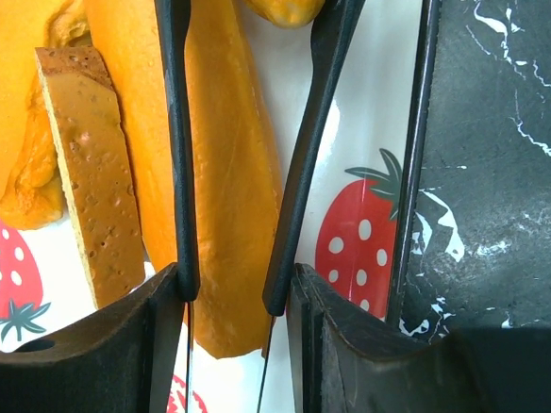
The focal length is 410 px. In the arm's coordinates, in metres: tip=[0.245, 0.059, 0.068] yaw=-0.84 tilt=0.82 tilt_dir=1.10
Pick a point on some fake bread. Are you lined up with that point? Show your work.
Fake bread: pixel (81, 100)
Where the gripper would land, going straight down: (243, 267)
Error right in the picture ~ -0.057 m
Error up in the picture ~ 0.063 m
Picture right, in the arm's axes = (cos(yaw), sin(yaw)) = (cos(-0.84), sin(-0.84)) = (0.667, -0.745)
Picture up, in the arm's axes = (-sin(yaw), cos(yaw)) = (0.745, 0.667)
Move = error right * picture right + error up * picture up = -0.057 * (0.667, -0.745) + 0.063 * (0.745, 0.667) = (0.009, 0.084) m
Target = tip + move = (0.245, 0.059) + (0.009, 0.084) = (0.254, 0.143) m
Distance to move = sqrt(0.009**2 + 0.084**2) = 0.084 m
Lined up (within 0.02 m)? 0.084 >= 0.02, so no
